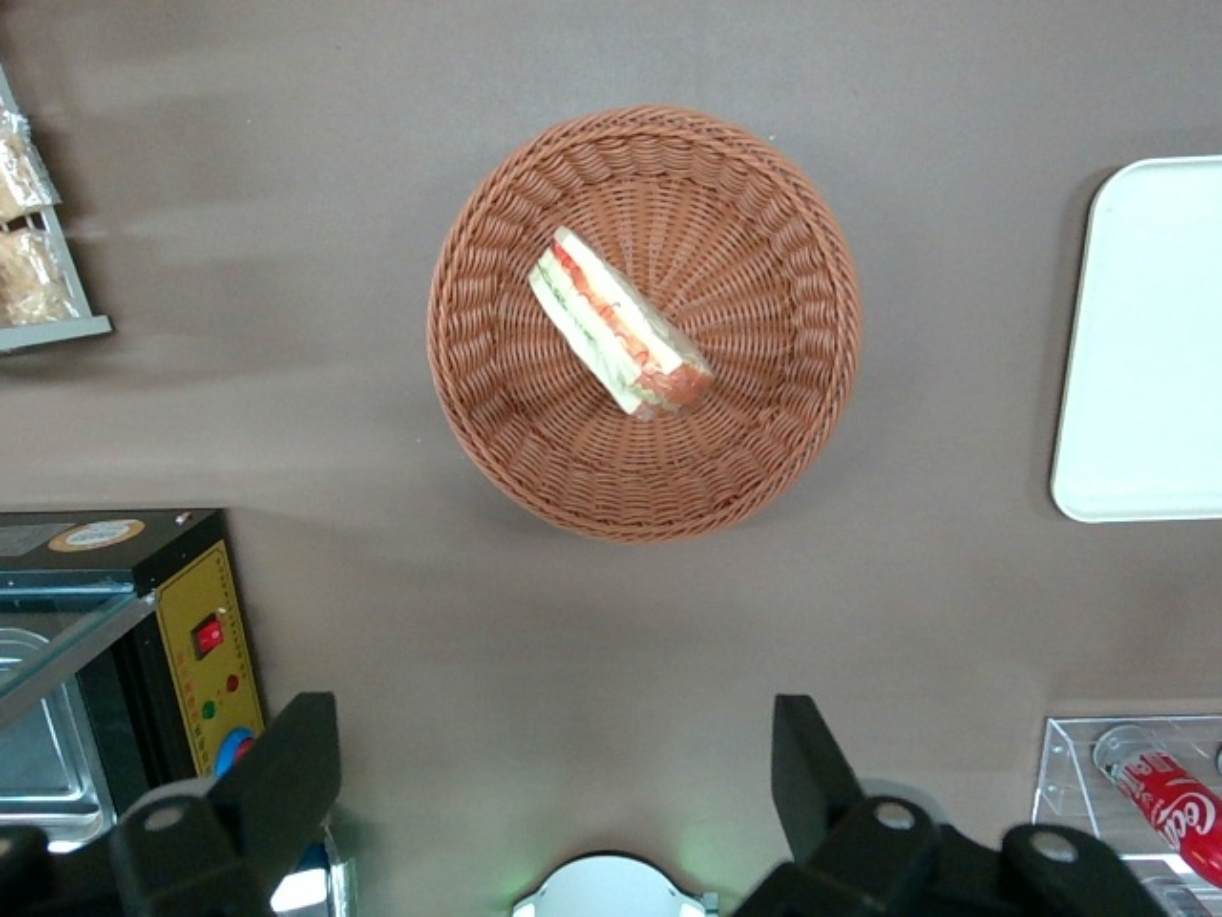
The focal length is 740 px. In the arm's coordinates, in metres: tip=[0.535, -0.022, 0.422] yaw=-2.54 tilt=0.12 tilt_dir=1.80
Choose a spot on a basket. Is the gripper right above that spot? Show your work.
Basket: pixel (684, 201)
Spot straight below the gripper: (620, 385)
Error right in the image ≈ 0.046 m
Error up in the image ≈ 0.133 m
Image right, in the arm's axes = (cos(yaw), sin(yaw)) = (cos(-2.54), sin(-2.54)) = (-0.824, -0.566)
Image up, in the arm's axes = (-sin(yaw), cos(yaw)) = (0.566, -0.824)
Move = error right × image right + error up × image up = 0.046 × (-0.824, -0.566) + 0.133 × (0.566, -0.824) = (0.037, -0.136) m
Goal = tip + move = (0.535, -0.022) + (0.037, -0.136) = (0.572, -0.158) m
Length of the move = √(0.037² + (-0.136)²) = 0.141 m
Lined up (within 0.02 m)? 0.141 ≥ 0.02, so no
